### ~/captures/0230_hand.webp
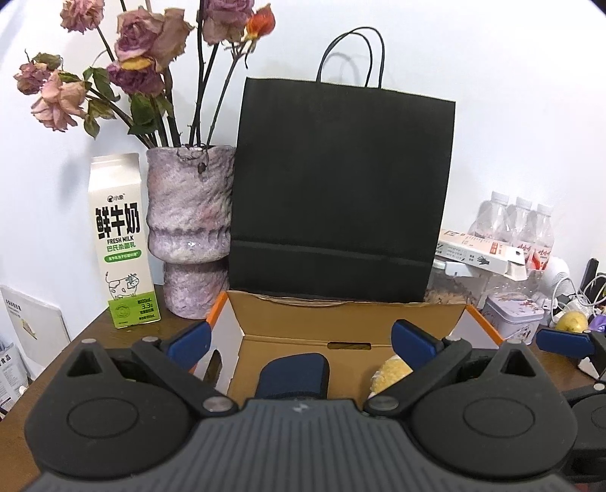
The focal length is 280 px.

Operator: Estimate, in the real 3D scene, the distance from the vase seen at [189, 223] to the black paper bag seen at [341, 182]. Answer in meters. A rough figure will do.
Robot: About 0.18 m.
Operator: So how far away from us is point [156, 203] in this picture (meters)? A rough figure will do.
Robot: 0.32 m from the camera.
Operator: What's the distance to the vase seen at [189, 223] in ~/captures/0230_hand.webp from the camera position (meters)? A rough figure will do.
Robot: Estimated at 0.32 m.
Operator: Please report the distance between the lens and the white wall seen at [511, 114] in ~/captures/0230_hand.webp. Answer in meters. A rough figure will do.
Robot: The depth is 0.35 m.
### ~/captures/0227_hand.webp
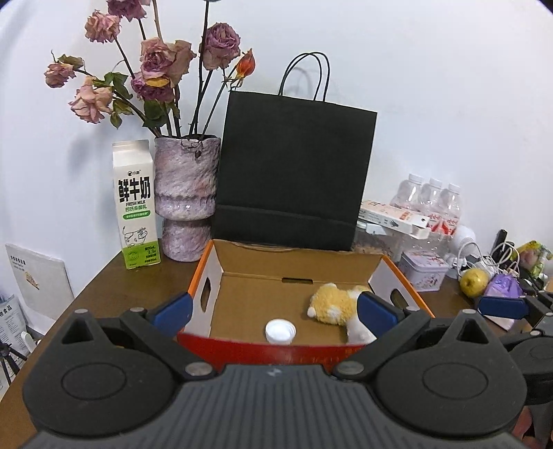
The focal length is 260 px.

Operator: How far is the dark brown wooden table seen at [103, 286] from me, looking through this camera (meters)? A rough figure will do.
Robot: Its depth is about 0.37 m.
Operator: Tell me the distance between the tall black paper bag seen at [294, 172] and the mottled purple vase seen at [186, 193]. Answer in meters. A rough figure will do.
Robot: Estimated: 0.19 m.
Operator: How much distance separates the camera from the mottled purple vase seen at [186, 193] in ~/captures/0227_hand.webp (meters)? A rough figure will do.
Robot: The camera is 0.42 m from the mottled purple vase seen at [186, 193] in ~/captures/0227_hand.webp.
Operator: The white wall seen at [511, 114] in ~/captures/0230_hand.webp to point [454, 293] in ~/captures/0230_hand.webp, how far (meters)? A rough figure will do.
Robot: Around 0.34 m.
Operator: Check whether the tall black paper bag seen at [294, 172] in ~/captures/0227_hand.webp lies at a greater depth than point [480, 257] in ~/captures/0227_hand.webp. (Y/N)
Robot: N
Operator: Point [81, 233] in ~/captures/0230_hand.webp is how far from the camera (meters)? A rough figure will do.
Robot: It's about 0.47 m away.
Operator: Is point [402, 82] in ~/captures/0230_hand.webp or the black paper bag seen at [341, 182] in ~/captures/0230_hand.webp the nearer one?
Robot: The black paper bag seen at [341, 182] in ~/captures/0230_hand.webp is the nearer one.
